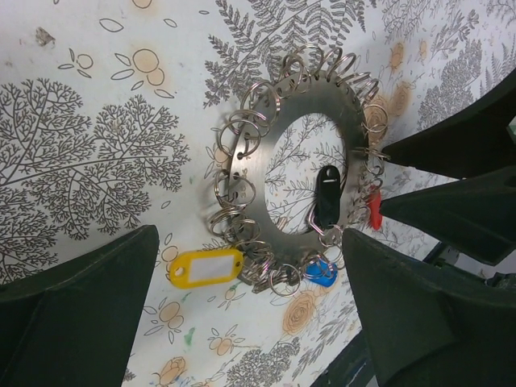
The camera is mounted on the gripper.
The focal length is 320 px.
If this photo is mirrored horizontally, which side of the blue tag at (x=319, y=274) will the yellow tag at (x=194, y=269) be on, right or left? right
After a horizontal flip of the image, would the blue tag at (x=319, y=274) sit on the right side of the yellow tag at (x=194, y=269)? no
